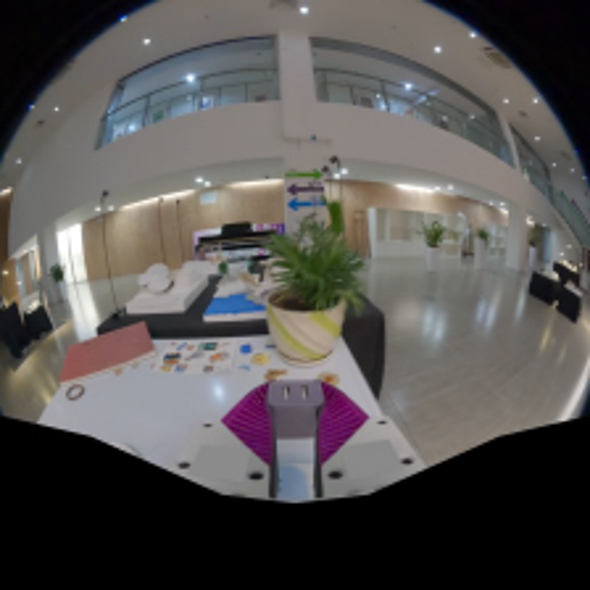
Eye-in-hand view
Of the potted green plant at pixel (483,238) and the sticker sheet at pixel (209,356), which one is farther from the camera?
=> The farther one is the potted green plant.
